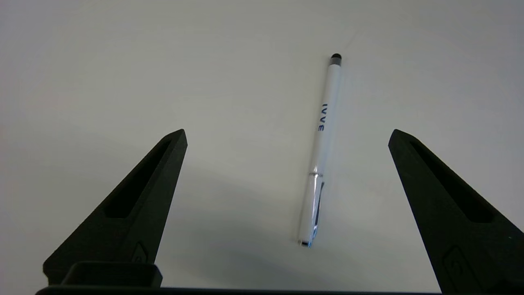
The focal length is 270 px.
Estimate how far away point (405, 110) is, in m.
0.25
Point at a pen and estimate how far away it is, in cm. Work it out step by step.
Position in the image: (323, 143)
Edge pixels: (304, 245), (336, 53)
Size in pixels = sqrt((336 - 304)^2 + (245 - 53)^2) = 195 px
Physical size ≈ 18.4 cm
Distance = focal length * physical size / size in pixels = 270 * 18.4 / 195 = 25.5 cm
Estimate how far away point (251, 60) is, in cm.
26.9
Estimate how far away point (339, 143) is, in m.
0.25
